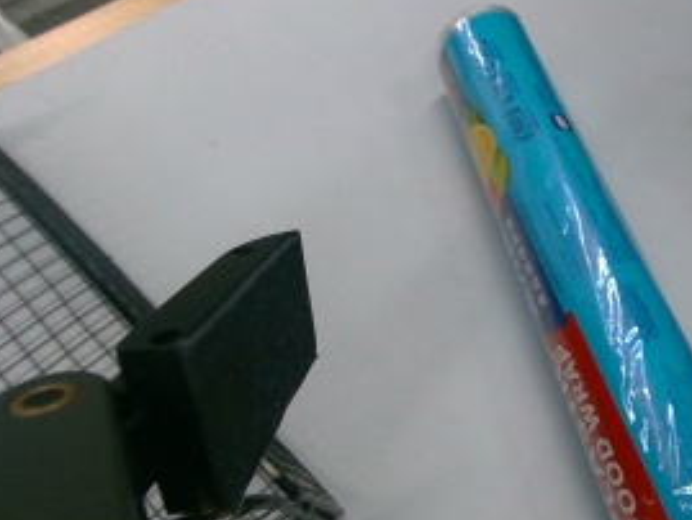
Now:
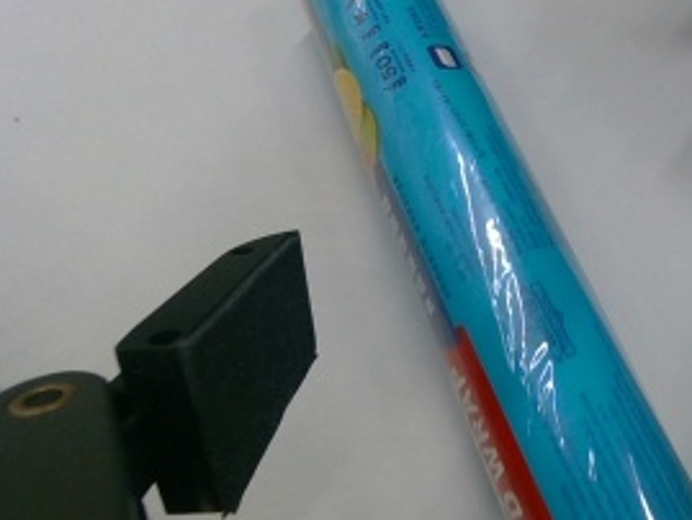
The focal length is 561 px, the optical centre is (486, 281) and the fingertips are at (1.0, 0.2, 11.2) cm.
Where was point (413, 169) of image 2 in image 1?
[536, 198]
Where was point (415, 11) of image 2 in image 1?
[539, 88]
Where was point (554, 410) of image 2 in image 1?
[642, 374]
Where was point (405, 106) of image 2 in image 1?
[531, 153]
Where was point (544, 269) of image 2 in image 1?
[633, 274]
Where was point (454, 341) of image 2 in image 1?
[561, 324]
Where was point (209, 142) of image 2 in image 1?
[357, 172]
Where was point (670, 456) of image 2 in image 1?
out of view
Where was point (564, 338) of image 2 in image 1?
[650, 324]
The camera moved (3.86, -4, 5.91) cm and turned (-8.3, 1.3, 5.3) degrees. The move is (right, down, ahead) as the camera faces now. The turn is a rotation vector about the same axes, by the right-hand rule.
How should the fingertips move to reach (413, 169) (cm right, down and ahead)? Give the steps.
In image 1: (536, 198)
Lens distortion: small
Without the rotation = (536, 198) rotated by (8.3, -1.3, -5.3) degrees = (513, 109)
Disparity in x = 513 − 413 = 100 px
Pixels from centre = 513 − 486 = 27 px
Depth = (focal length × move right − pixels from centre × move ahead) ÷ disparity = (561 × 3.86 − 27 × 5.91) ÷ 100 = (2165.46 − 159.57) ÷ 100 = 2005.89 ÷ 100 = 20.1 cm
Right of the camera = (x − centre x) × depth ÷ focal length = (413 − 486) × 20.1 ÷ 561 = -2.6 cm
Down from the camera = (y − centre y) × depth ÷ focal length = (169 − 281) × 20.1 ÷ 561 = -4.0 cm
Offset = (right, down, depth) − fingertips = (-2.6, -4.0, 20.1) − (1.0, 0.2, 11.2) = (-3.6, -4.2, 8.9) cm
If I closed now, would that point be between the fingertips? no
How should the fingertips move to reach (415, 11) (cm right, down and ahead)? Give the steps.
In image 1: (539, 88)
Lens distortion: small
Without the rotation = (539, 88) rotated by (8.3, -1.3, -5.3) degrees = (506, -12)
Disparity in x = 506 − 415 = 91 px
Pixels from centre = 506 − 486 = 20 px
Depth = (focal length × move right − pixels from centre × move ahead) ÷ disparity = (561 × 3.86 − 20 × 5.91) ÷ 91 = (2165.46 − 118.2) ÷ 91 = 2047.26 ÷ 91 = 22.5 cm
Right of the camera = (x − centre x) × depth ÷ focal length = (415 − 486) × 22.5 ÷ 561 = -2.8 cm
Down from the camera = (y − centre y) × depth ÷ focal length = (11 − 281) × 22.5 ÷ 561 = -10.8 cm
Offset = (right, down, depth) − fingertips = (-2.8, -10.8, 22.5) − (1.0, 0.2, 11.2) = (-3.8, -11.0, 11.3) cm
If I closed now, would that point be between the fingertips? no
